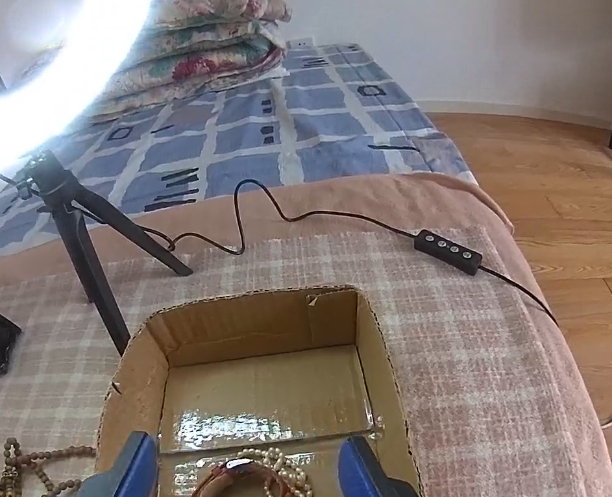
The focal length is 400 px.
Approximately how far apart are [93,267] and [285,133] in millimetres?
486

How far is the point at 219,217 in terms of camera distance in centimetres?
47.3

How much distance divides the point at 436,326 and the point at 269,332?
139 millimetres

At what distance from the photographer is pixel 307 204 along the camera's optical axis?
1.554 feet

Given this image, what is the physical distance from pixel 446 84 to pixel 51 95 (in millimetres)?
1591

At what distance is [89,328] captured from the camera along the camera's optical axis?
1.179 feet

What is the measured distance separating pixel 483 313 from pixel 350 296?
13.4cm

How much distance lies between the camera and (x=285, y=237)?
0.43 m

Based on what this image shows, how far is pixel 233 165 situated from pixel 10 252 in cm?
39.7

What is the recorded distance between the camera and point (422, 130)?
66.1cm

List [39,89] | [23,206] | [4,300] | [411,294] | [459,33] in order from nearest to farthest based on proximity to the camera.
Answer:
[39,89]
[411,294]
[4,300]
[23,206]
[459,33]

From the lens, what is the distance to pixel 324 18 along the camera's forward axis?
1316 mm

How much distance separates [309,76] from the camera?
3.277 feet

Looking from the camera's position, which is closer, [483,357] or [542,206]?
[483,357]

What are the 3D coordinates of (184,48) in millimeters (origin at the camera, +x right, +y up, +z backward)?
(-282, 533, -908)

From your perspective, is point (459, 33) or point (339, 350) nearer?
point (339, 350)

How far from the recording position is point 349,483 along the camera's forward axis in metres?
0.09

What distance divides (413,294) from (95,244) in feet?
1.29

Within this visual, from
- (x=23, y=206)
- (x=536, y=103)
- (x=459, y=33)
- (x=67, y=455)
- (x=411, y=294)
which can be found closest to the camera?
(x=67, y=455)

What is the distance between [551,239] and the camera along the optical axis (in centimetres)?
89.4

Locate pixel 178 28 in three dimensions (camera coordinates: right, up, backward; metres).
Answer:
(-0.283, 0.568, -0.858)

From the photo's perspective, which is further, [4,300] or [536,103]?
[536,103]

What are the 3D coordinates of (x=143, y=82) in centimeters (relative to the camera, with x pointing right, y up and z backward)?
(-40.7, 46.6, -94.5)
